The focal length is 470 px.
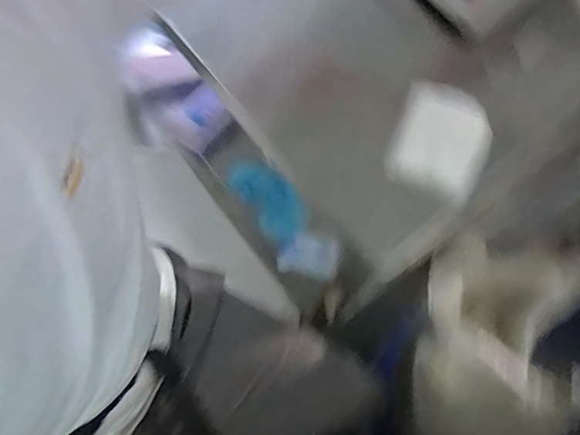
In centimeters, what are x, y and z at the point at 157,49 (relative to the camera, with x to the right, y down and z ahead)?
(-29.9, -37.9, 106.4)

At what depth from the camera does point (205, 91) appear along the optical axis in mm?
1077

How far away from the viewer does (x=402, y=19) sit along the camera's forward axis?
22.12 inches

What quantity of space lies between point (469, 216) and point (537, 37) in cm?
35.6

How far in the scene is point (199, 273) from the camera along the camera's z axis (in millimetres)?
647

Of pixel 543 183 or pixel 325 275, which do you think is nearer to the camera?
pixel 543 183

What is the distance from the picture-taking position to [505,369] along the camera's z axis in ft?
2.17

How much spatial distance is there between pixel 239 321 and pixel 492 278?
0.51 meters

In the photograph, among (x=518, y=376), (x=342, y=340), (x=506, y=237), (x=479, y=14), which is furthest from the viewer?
(x=342, y=340)

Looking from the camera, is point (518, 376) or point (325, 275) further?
point (325, 275)

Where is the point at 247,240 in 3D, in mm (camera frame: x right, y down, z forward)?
(-92, 49, 1017)

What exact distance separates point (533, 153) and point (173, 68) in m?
0.77

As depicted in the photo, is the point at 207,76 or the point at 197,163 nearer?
the point at 207,76

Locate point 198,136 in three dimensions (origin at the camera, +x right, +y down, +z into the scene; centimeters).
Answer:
(-20.8, -18.4, 107.4)

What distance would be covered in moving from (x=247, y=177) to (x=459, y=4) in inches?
24.38

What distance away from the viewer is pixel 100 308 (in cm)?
34.3

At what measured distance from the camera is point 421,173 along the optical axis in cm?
48.0

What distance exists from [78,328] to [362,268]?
0.70 m

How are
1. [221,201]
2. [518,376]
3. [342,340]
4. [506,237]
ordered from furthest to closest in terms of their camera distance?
[221,201] > [342,340] > [506,237] > [518,376]

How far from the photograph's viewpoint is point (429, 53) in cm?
55.4

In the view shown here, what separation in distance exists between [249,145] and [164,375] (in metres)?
0.64

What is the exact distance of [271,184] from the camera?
105.0 centimetres

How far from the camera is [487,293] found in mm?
910
